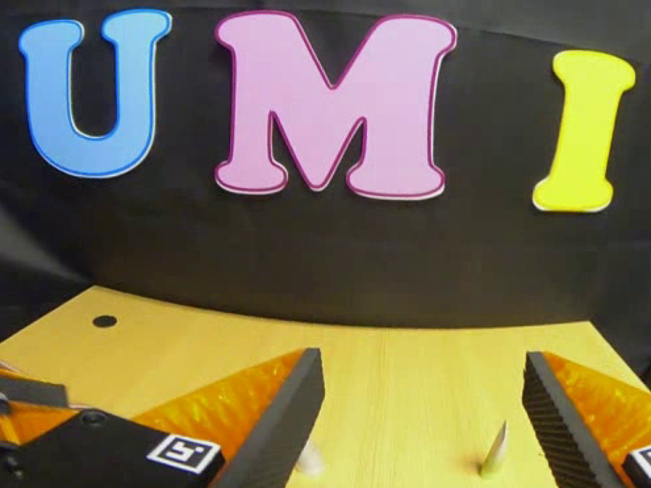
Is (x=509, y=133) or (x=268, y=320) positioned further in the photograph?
(x=268, y=320)

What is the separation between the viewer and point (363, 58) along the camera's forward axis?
540 millimetres

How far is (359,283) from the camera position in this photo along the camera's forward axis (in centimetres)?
74.2

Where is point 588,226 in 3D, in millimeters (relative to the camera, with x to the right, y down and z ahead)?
(460, -18, 637)

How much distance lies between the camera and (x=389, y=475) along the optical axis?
46.5 cm

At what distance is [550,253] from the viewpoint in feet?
2.194

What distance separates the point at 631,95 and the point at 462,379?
623 millimetres

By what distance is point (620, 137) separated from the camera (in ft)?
1.821

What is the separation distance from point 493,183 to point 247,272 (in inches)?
18.28

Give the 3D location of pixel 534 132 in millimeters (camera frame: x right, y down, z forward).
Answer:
(322, -192, 569)

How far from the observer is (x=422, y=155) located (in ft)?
1.975

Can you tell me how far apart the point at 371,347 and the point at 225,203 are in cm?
38.6

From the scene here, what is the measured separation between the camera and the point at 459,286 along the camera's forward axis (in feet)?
2.361

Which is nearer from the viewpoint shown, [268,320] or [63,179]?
[63,179]

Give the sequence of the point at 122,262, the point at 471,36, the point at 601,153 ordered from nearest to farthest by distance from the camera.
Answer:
the point at 471,36
the point at 601,153
the point at 122,262

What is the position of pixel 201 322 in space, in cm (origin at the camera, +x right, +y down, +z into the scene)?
(-26.0, 19.1, 83.3)

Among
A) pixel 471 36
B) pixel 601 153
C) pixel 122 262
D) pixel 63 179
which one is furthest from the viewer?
pixel 122 262

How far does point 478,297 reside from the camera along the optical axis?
730 mm

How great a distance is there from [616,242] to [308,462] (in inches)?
26.28

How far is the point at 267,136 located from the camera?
60.9 cm

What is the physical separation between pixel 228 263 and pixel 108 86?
40.6cm

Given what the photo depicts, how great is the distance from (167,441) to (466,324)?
760mm

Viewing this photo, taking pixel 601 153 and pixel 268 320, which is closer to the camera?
pixel 601 153
